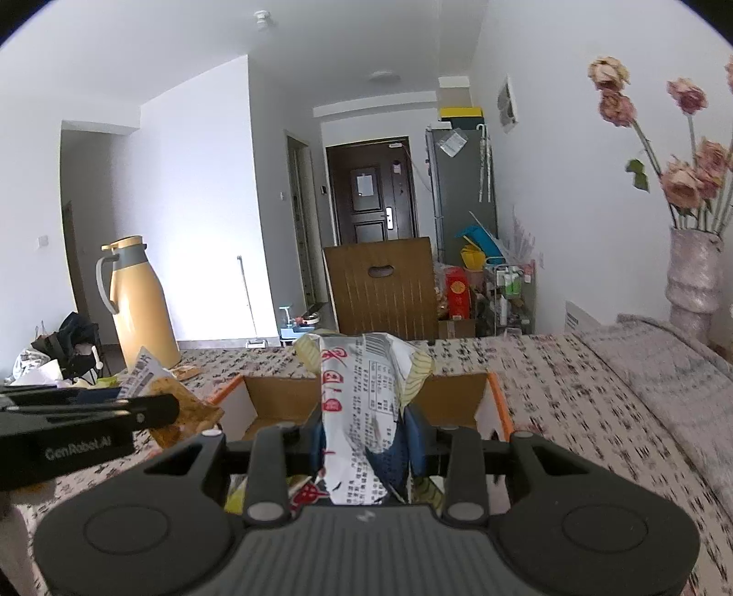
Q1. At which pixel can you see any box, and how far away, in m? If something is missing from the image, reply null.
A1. x=451, y=394, 0.39 m

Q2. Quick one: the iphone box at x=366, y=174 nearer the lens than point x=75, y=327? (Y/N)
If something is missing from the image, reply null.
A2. null

